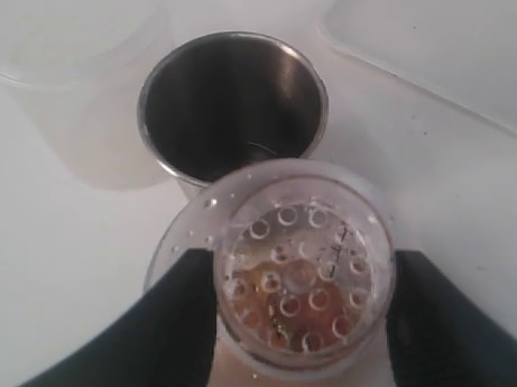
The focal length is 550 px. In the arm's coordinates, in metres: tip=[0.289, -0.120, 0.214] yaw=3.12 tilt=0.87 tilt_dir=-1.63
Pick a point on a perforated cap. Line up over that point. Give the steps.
Perforated cap: at (302, 272)
Where the gripper would land: (279, 379)
Error right in the picture ≈ -0.001 m
Error up in the picture ≈ -0.003 m
Picture right, in the arm's axes = (cos(yaw), sin(yaw)) = (cos(3.12), sin(3.12)) = (-1.000, 0.022)
Picture up, in the arm's axes = (-sin(yaw), cos(yaw)) = (-0.022, -1.000)
Move = error right × picture right + error up × picture up = -0.001 × (-1.000, 0.022) + (-0.003) × (-0.022, -1.000) = (0.001, 0.003) m
Target = tip + move = (0.289, -0.120) + (0.001, 0.003) = (0.290, -0.117) m
Distance to move = √(0.001² + 0.003²) = 0.003 m
Lined up before moving (within 0.02 m)? 0.003 < 0.02, so yes
